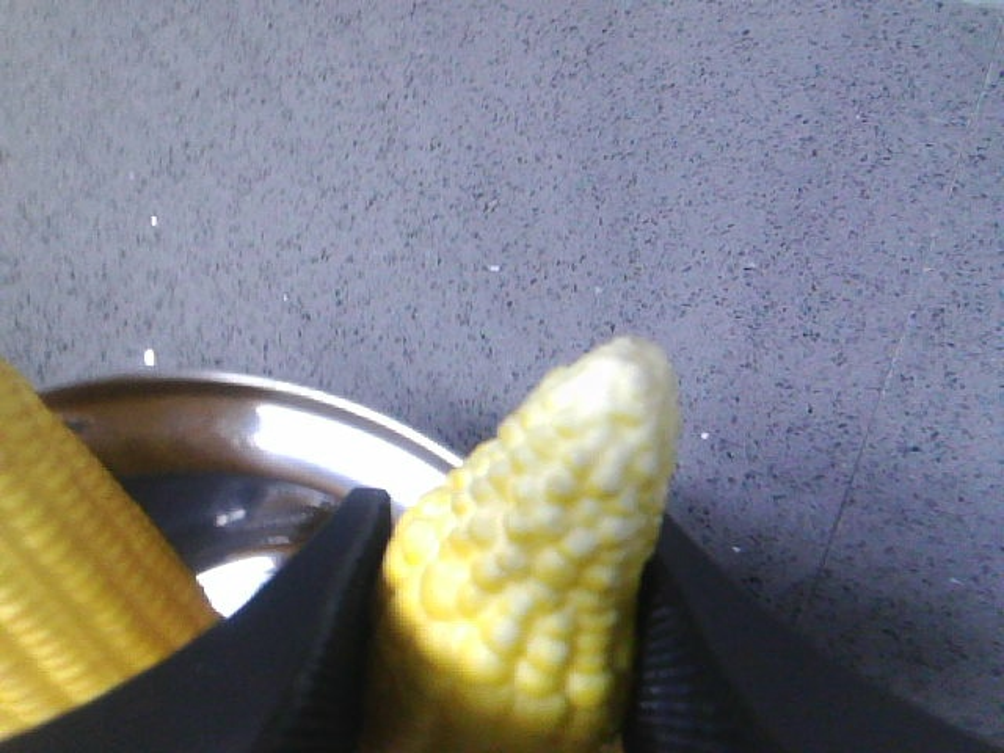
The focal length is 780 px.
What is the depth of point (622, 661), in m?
0.099
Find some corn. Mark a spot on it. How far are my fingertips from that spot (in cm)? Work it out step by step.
Where the fingertips would meet: at (502, 547), depth: about 12.0 cm
Corn: at (504, 642), depth: about 9.1 cm
Forward = object depth - fingertip depth = 9.1 - 12.0 = -2.9 cm
Right of the fingertips: about 0.0 cm
Down from the fingertips: about 0.4 cm
Distance = sqrt(forward^2 + right^2 + down^2) = sqrt((-2.9)^2 + 0.0^2 + 0.4^2) = 2.9 cm
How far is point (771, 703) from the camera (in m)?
0.066
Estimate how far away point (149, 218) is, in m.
0.364
